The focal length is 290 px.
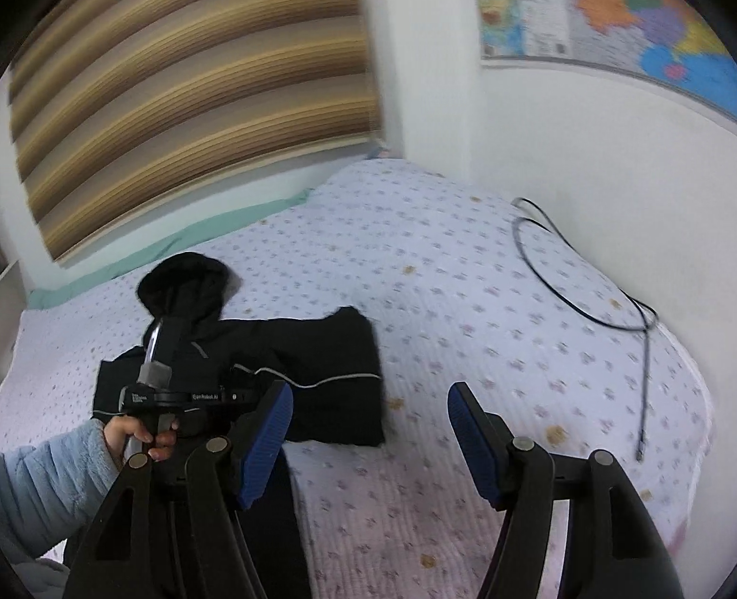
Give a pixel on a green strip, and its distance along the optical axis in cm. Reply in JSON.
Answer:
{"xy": [168, 241], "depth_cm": 86.0}

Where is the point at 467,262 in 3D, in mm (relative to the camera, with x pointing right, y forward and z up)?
(151, 431, 58)

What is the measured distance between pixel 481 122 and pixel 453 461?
764mm

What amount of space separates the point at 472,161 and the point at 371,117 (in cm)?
33.6

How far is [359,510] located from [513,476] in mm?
322

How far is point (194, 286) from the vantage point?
0.68 m

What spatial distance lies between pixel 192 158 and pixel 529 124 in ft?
3.04

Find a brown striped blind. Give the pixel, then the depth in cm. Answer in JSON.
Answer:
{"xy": [192, 106], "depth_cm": 61.2}

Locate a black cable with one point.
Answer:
[579,310]

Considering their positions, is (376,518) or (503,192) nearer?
(376,518)

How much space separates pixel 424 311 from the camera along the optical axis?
419 mm

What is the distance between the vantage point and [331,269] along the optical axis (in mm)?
637

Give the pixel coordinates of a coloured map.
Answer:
[635, 35]

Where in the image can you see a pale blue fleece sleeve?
(44, 484)

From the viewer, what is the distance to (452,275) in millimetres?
426

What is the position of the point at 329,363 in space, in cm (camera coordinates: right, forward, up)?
(-6.1, 44.9, -10.0)

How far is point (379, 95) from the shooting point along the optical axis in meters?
0.73

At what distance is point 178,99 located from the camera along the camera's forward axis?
0.58 m

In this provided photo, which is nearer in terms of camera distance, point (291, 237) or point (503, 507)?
point (503, 507)

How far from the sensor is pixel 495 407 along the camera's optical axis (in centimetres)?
28.4

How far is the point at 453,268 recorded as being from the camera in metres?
0.43

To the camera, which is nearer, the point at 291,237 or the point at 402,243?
the point at 402,243
